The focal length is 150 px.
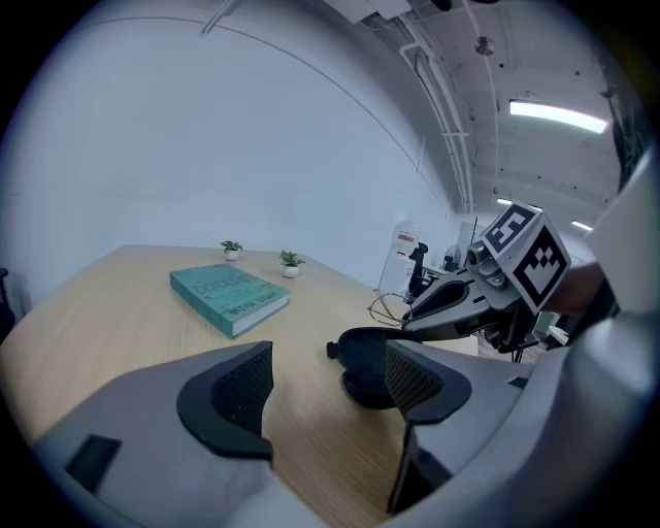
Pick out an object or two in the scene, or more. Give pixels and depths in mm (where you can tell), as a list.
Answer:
- glasses (384,305)
- case (362,356): 228 mm

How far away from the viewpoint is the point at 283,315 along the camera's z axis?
1.061 feet

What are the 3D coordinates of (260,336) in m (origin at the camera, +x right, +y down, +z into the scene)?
(-0.120, 0.125, 0.241)

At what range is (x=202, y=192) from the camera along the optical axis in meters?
0.629

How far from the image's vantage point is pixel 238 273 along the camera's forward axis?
1.263 ft

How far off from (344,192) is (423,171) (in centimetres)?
189.7

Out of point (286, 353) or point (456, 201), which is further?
point (456, 201)

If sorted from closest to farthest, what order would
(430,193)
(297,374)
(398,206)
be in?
(297,374), (398,206), (430,193)

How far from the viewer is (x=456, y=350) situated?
0.963 ft

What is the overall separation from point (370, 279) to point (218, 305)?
181.5 centimetres

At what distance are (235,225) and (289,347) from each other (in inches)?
32.01

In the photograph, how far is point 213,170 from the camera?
2.063 ft

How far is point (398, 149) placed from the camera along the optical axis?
1.557 m

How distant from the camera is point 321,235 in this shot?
1.210 metres

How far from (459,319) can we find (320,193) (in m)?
1.149

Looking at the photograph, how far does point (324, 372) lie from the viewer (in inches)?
7.89

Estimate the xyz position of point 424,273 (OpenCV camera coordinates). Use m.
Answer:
(1.837, 0.184, 2.757)

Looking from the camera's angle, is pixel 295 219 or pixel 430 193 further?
pixel 430 193
